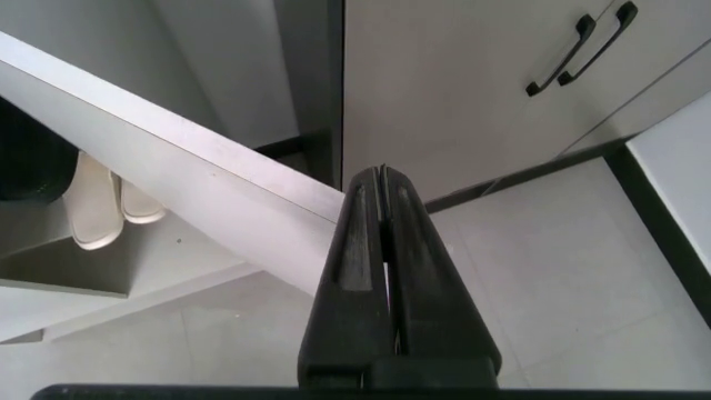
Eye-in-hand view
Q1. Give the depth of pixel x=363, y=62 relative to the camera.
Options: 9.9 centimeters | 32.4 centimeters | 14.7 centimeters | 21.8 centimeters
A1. 32.4 centimeters

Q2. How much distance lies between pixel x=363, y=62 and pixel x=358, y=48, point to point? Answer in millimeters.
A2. 21 millimeters.

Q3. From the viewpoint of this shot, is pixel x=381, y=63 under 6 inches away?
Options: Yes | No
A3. No

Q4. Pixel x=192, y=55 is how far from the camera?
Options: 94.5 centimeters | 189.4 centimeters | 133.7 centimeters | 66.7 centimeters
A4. 66.7 centimeters

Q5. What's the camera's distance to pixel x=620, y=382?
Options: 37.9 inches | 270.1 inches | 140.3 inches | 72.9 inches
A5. 37.9 inches

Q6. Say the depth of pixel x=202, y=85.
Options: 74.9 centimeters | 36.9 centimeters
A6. 74.9 centimeters

